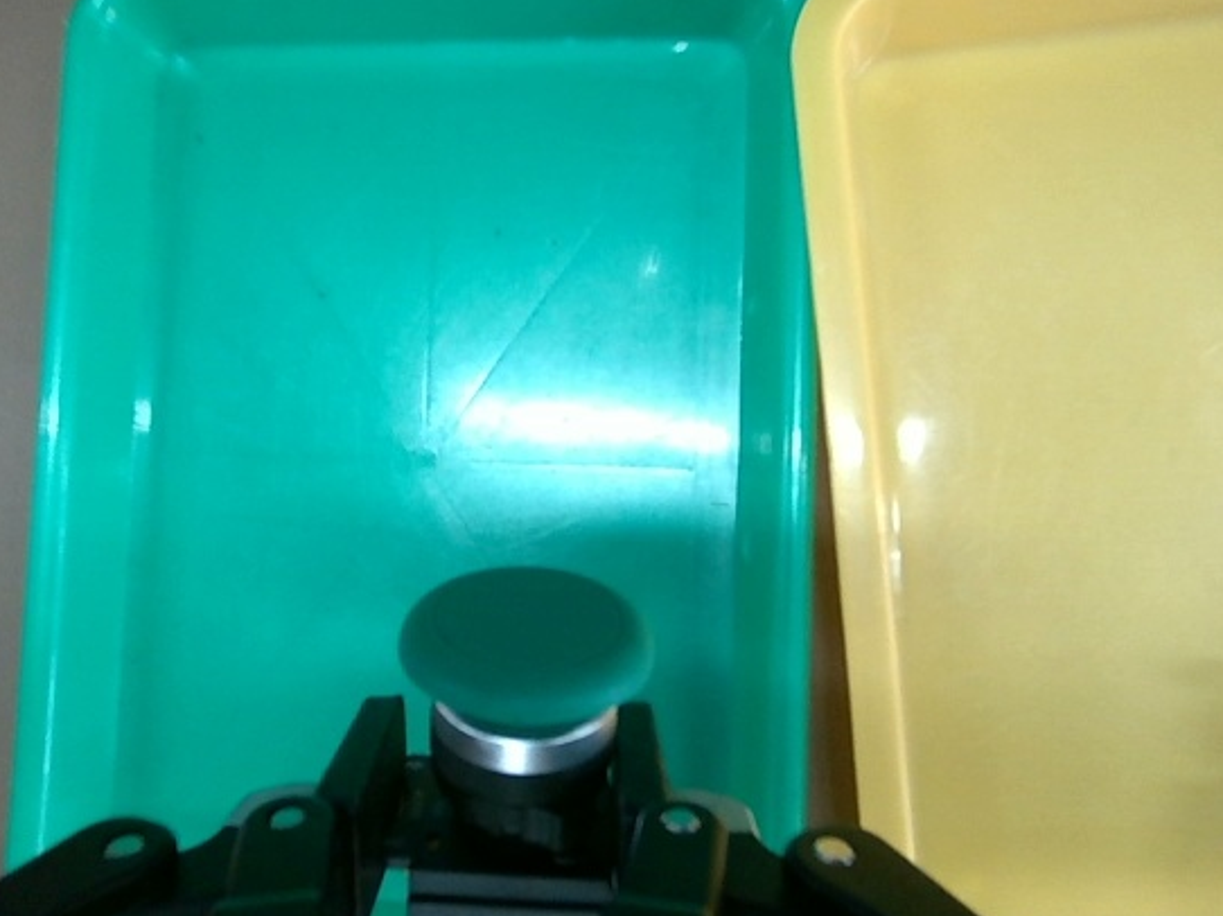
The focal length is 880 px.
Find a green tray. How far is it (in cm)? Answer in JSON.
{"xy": [432, 292], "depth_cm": 30.2}
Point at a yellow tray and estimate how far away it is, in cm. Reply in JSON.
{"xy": [1043, 122], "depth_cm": 28.7}
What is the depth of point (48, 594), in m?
0.285
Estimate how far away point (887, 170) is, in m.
0.291
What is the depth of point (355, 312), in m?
0.305
